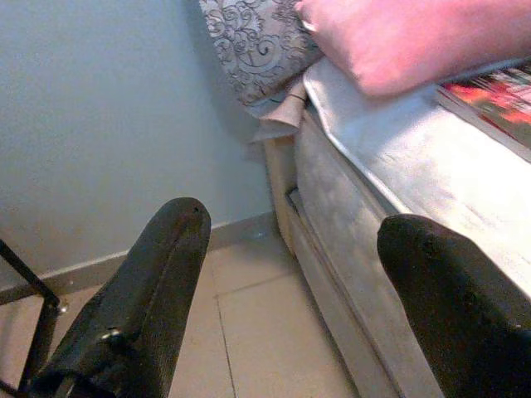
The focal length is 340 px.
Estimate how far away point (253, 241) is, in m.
1.068
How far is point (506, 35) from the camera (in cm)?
35.3
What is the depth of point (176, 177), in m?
0.889
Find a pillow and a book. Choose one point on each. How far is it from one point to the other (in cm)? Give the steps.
Pillow: pixel (264, 46), depth ≈ 54.8 cm
Book: pixel (491, 99), depth ≈ 33.9 cm
Difference across the image ≈ 27.4 cm
Depth difference = 54.8 - 33.9 = 20.9 cm
Distance = √(difference across the image² + depth difference²) = √(27.4² + 20.9²) = 34.5 cm
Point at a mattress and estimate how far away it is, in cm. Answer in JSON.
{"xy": [375, 159], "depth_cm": 39.4}
